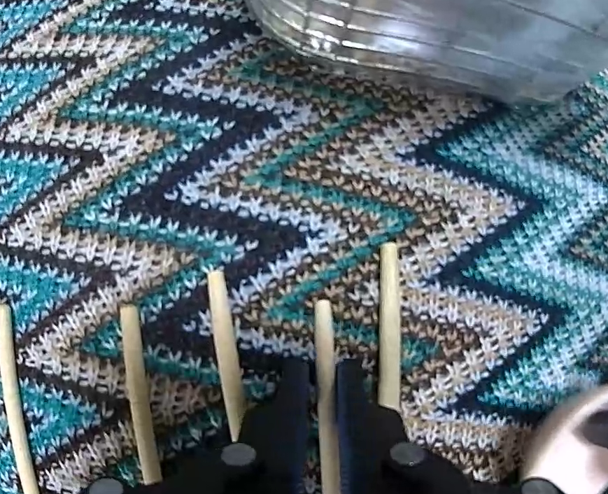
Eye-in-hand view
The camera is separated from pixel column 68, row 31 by 5.2 inches.
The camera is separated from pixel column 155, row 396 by 4.5 inches.
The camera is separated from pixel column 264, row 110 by 5.3 inches.
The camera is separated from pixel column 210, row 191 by 5.0 inches.
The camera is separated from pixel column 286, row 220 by 5.0 inches.
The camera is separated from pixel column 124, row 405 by 4.4 inches.
